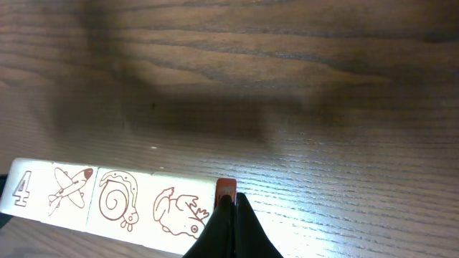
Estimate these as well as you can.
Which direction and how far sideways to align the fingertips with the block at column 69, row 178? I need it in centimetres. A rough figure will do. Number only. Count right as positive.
-7
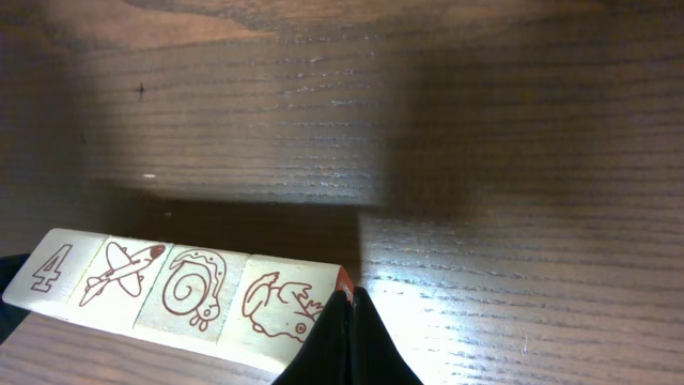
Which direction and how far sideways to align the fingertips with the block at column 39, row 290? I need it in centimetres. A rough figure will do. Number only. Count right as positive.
-10
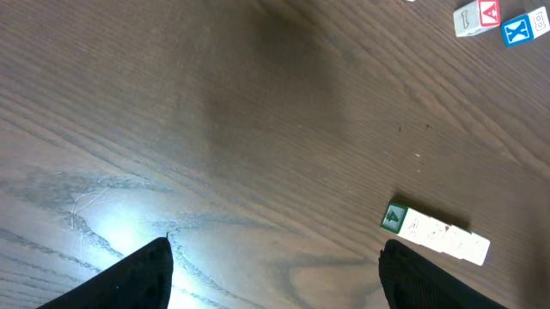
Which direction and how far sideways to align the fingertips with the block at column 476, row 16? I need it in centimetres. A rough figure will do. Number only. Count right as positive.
+21
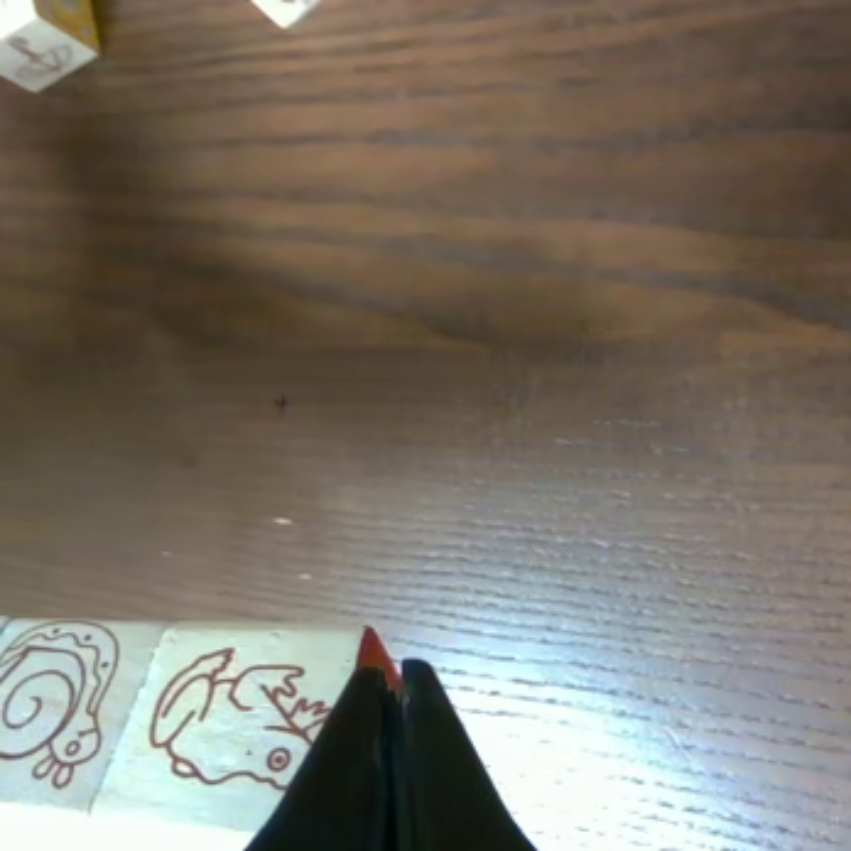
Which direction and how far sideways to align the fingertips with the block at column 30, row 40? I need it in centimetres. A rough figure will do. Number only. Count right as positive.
-11
